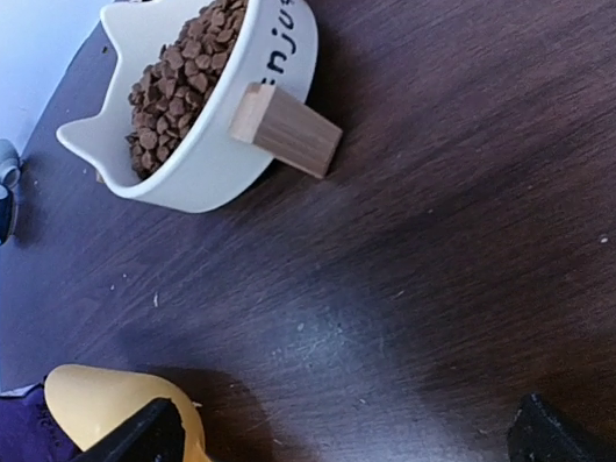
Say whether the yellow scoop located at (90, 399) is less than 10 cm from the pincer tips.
No
